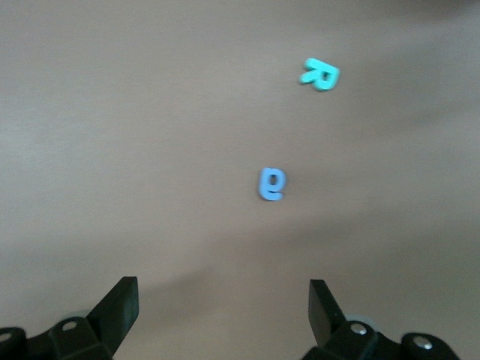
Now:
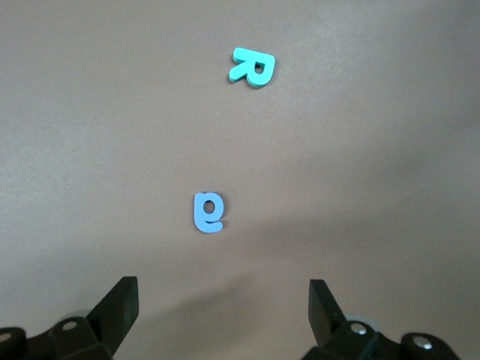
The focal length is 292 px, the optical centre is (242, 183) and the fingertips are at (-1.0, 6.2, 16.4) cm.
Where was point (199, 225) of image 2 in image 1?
[262, 193]
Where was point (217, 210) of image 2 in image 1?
[280, 183]
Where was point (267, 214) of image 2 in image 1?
[317, 191]
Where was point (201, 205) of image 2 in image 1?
[266, 177]
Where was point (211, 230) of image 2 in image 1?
[273, 198]
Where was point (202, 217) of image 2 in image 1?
[265, 187]
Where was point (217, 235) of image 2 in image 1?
[275, 203]
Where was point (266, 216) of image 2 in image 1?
[316, 192]
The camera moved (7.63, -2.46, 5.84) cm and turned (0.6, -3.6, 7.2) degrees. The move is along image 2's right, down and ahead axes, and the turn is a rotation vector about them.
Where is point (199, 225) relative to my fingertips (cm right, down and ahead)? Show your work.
Match in image 1: (262, 193)
Lens distortion: small
Without the rotation = (262, 193) rotated by (-0.6, 3.6, -7.2) degrees = (282, 192)
Shift in x = 282 − 199 = 83 px
Pixels from centre = 282 − 242 = 40 px
Depth = (focal length × move right − pixels from centre × move ahead) / shift = (292 × 7.63 − 40 × 5.84) / 83 = (2227.96 − 233.6) / 83 = 1994.36 / 83 = 24.0 cm
Right of the camera = (x − centre x) × depth / focal length = (199 − 242) × 24.0 / 292 = -3.5 cm
Down from the camera = (y − centre y) × depth / focal length = (225 − 183) × 24.0 / 292 = 3.5 cm
From the fingertips = (right, down, depth) − fingertips = (-3.5, 3.5, 24.0) − (-1.0, 6.2, 16.4) = (-2.5, -2.7, 7.6) cm
Is that point where the fingertips would close? no
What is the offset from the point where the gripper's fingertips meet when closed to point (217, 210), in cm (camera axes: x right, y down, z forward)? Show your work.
Match in image 1: (280, 183)
Lens distortion: small
Without the rotation = (280, 183) rotated by (-0.6, 3.6, -7.2) degrees = (299, 180)
Shift in x = 299 − 217 = 82 px
Pixels from centre = 299 − 242 = 57 px
Depth = (focal length × move right − pixels from centre × move ahead) / shift = (292 × 7.63 − 57 × 5.84) / 82 = (2227.96 − 332.88) / 82 = 1895.08 / 82 = 23.1 cm
Right of the camera = (x − centre x) × depth / focal length = (217 − 242) × 23.1 / 292 = -2.0 cm
Down from the camera = (y − centre y) × depth / focal length = (210 − 183) × 23.1 / 292 = 2.1 cm
From the fingertips = (right, down, depth) − fingertips = (-2.0, 2.1, 23.1) − (-1.0, 6.2, 16.4) = (-1.0, -4.1, 6.7) cm
Is that point where the fingertips would close? no
